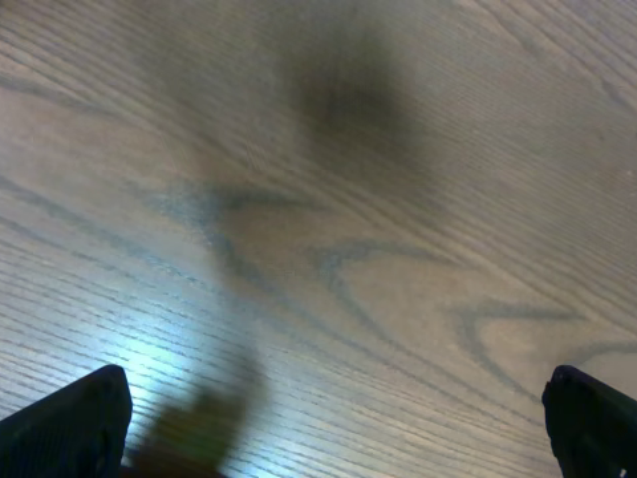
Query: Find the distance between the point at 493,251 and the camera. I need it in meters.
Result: Approximately 0.313 m.
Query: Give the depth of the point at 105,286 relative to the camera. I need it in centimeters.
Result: I'd estimate 25.9 cm.
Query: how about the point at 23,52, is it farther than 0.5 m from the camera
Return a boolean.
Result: false
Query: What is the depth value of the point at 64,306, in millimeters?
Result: Maybe 254 mm.
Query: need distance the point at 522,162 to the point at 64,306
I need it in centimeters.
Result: My estimate is 32.5 cm.
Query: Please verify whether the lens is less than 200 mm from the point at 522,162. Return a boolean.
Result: false
